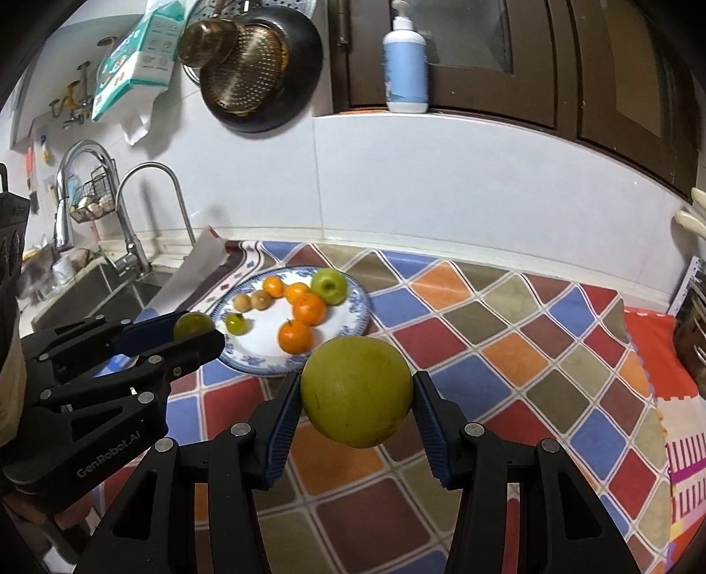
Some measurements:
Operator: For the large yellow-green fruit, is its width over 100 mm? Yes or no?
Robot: No.
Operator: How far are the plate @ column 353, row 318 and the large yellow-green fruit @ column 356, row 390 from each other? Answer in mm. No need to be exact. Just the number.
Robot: 235
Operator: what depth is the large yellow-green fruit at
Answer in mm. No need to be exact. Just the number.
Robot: 98
